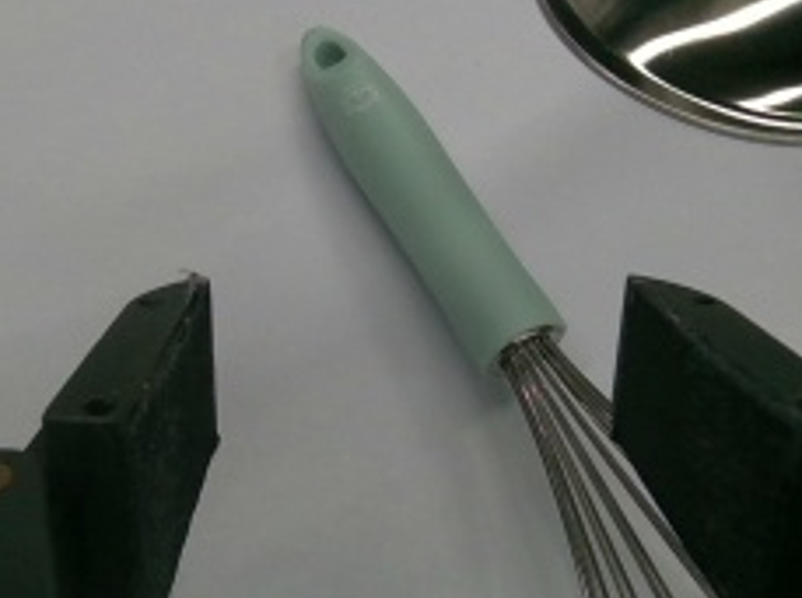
Straight-line distance, the pale green handle at (x=499, y=309) to the whisk at (x=632, y=561): 6.3 cm.
The estimated width of the pale green handle is 2.2 cm.
The depth of the whisk at (x=632, y=561) is 16.8 cm.
